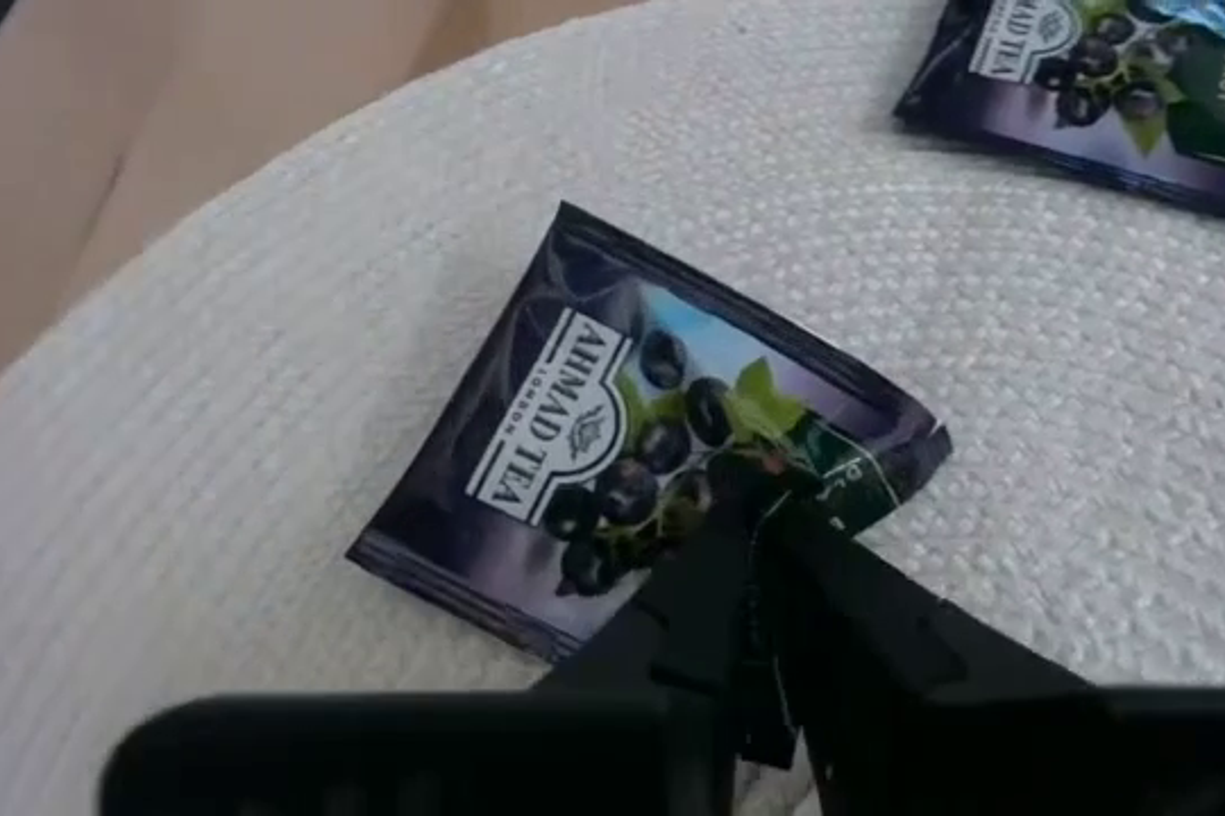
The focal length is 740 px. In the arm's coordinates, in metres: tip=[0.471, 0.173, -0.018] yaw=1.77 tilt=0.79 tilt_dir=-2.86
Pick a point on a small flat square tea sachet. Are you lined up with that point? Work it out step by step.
Small flat square tea sachet: pixel (645, 431)
Where the gripper would land if it went straight down: (770, 534)
Offset right in the picture ≈ -0.017 m
Offset up in the picture ≈ 0.008 m
Picture right, in the arm's axes = (cos(yaw), sin(yaw)) = (cos(1.77), sin(1.77)) = (-0.198, 0.980)
Picture up, in the arm's axes = (-sin(yaw), cos(yaw)) = (-0.980, -0.198)
Move = offset right × picture right + offset up × picture up = -0.017 × (-0.198, 0.980) + 0.008 × (-0.980, -0.198) = (-0.004, -0.018) m
New position = tip + move = (0.471, 0.173) + (-0.004, -0.018) = (0.467, 0.155) m
Distance to move = √((-0.004)² + (-0.018)²) = 0.018 m
Lined up (within 0.02 m)? 0.018 < 0.02, so yes
